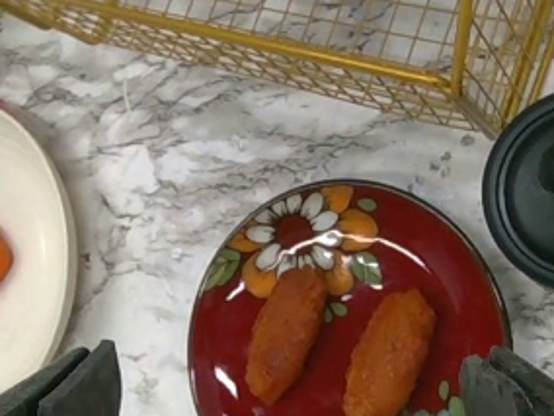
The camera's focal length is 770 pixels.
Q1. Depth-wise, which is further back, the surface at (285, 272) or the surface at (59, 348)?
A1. Between the surface at (285, 272) and the surface at (59, 348), the object deeper in the scene is the surface at (59, 348).

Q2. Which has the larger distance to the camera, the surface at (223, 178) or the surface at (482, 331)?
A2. Of the surface at (223, 178) and the surface at (482, 331), the more distant from the viewpoint is the surface at (223, 178).

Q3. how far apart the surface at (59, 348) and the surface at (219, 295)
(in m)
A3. The 3D distance between the surface at (59, 348) and the surface at (219, 295) comes to 0.122 m.

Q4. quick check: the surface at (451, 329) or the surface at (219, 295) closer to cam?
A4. Measured from the camera, the closer of the surface at (451, 329) and the surface at (219, 295) is the surface at (451, 329).

